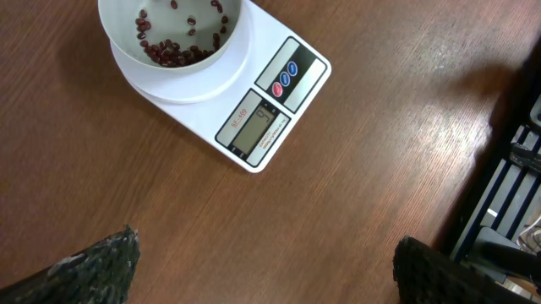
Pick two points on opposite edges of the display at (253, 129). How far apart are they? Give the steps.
Actual size: about 5.1 cm
Edges: (239, 149), (267, 110)
Size in pixels = sqrt((267 - 239)^2 + (149 - 110)^2) = 48 px
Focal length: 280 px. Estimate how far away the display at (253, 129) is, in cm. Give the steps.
Depth = focal length * actual size / size in pixels = 280 * 5.1 / 48 = 29.8 cm
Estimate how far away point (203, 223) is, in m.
0.305
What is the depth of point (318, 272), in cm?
31.1
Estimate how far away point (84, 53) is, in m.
0.307
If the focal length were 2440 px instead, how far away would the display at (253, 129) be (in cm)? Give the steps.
Depth = focal length * actual size / size in pixels = 2440 * 5.1 / 48 = 259.2 cm
